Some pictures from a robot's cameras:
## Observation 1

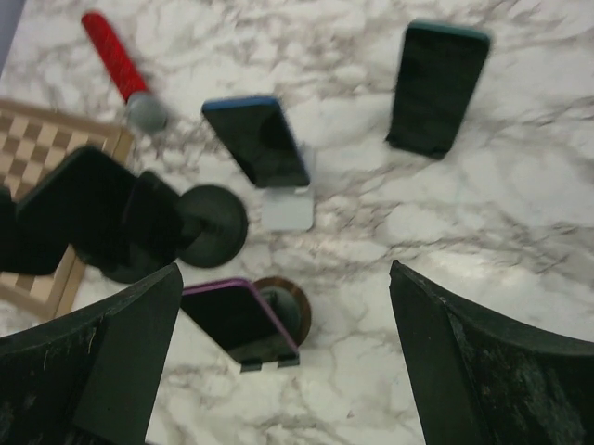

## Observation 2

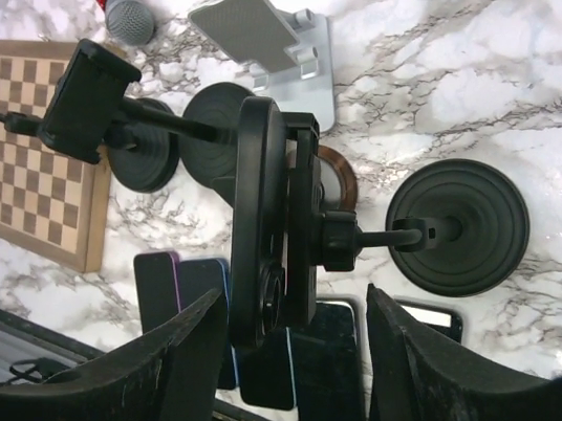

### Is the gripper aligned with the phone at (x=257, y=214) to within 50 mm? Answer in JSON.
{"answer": true}

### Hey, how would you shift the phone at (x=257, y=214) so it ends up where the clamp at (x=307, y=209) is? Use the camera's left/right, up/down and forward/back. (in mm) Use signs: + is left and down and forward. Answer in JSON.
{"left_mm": -17, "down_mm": -4, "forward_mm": 35}

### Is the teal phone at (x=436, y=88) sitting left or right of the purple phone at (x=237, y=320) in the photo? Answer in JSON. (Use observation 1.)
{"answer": "right"}

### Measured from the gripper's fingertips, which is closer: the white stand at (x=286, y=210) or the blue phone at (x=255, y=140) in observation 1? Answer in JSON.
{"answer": "blue phone"}

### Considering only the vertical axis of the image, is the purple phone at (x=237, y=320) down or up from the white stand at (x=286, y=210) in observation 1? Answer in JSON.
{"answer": "down"}

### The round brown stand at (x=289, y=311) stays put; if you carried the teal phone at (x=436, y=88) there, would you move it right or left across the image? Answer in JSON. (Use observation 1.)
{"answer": "left"}

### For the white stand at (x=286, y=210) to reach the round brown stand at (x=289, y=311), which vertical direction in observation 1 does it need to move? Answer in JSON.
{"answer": "down"}

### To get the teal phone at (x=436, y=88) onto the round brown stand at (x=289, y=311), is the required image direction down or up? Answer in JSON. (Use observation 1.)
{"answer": "down"}

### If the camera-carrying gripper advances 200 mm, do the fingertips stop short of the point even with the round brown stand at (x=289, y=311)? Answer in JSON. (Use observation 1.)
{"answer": false}

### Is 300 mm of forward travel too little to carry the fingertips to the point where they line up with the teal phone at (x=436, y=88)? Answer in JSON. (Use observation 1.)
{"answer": false}

